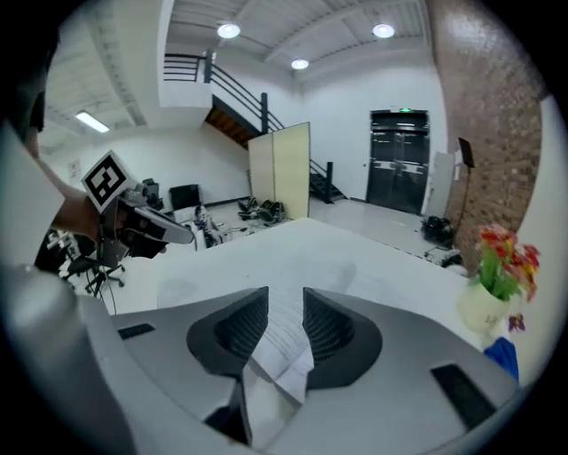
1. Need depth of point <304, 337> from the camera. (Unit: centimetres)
16.3 centimetres
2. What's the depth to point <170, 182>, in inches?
119.0 inches
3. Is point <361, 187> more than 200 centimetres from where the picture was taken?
yes
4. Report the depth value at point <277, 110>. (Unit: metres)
4.277 metres
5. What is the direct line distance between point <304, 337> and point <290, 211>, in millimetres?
2607 millimetres
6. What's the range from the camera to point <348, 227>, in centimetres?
247.5 centimetres
